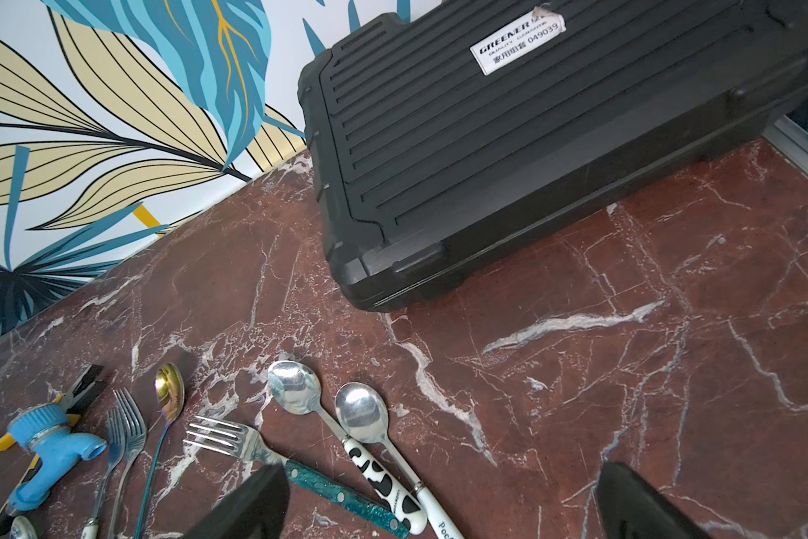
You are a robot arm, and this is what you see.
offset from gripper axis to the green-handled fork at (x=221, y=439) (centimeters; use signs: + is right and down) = [-20.5, +16.6]
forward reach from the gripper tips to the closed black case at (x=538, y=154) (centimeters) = 16.9
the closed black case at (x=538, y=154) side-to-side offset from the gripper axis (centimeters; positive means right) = +6.2
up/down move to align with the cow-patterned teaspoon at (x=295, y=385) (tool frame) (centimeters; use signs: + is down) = +10.5
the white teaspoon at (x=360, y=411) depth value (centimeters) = 25.7
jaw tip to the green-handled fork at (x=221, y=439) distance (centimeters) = 30.5
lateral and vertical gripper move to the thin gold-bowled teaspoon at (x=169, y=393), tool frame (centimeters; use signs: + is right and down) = [-27.3, +14.7]
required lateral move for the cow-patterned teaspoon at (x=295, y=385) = left
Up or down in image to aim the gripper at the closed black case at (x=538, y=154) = up
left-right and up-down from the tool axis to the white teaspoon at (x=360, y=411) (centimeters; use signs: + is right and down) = [-6.3, +10.6]
